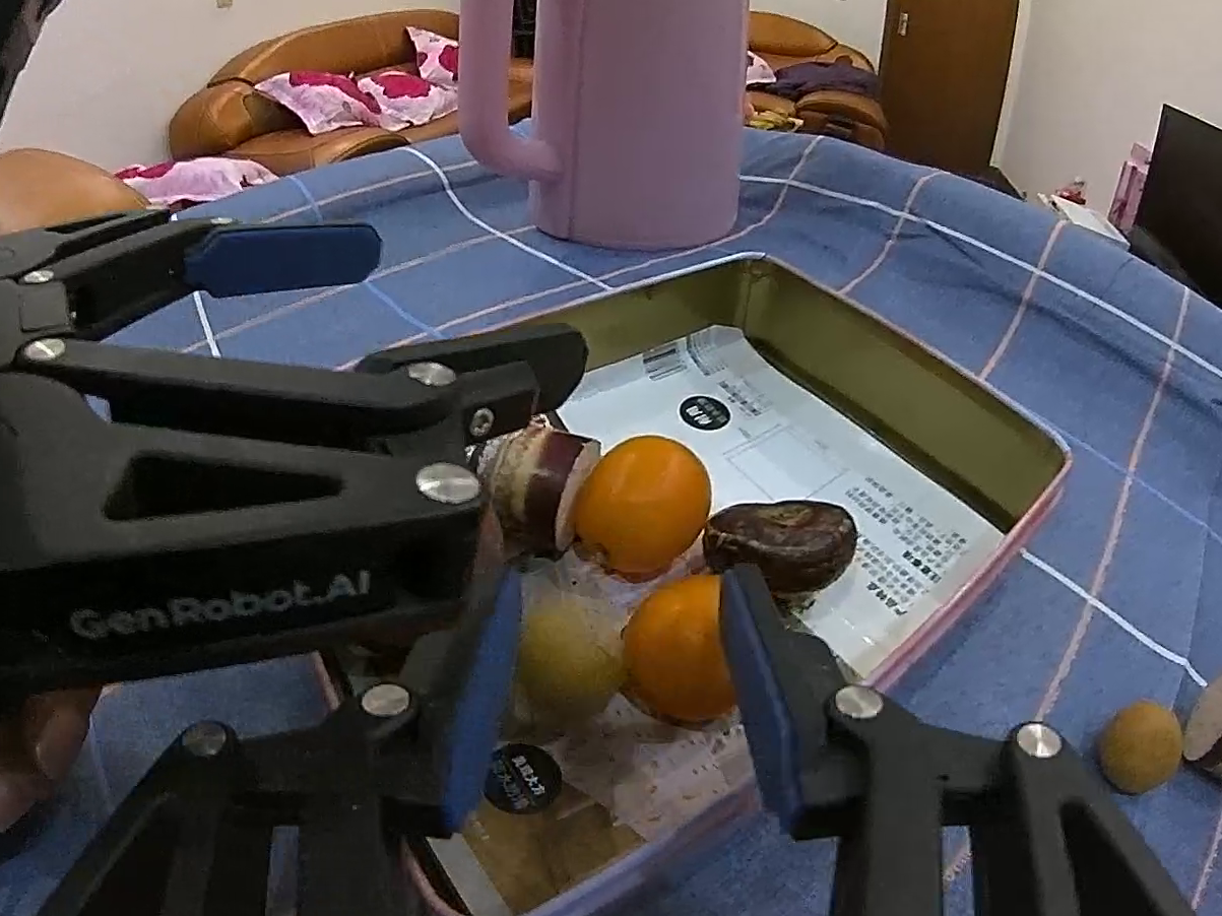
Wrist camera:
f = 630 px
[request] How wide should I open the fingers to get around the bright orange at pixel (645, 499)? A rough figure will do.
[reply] The true width of the bright orange at pixel (645, 499) is 3 cm.
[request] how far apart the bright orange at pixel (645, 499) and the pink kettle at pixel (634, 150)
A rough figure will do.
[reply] The distance separating the bright orange at pixel (645, 499) and the pink kettle at pixel (634, 150) is roughly 24 cm.
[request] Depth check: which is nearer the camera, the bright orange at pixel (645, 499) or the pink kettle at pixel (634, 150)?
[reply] Looking at the bright orange at pixel (645, 499) and the pink kettle at pixel (634, 150), the camera sits closer to the bright orange.
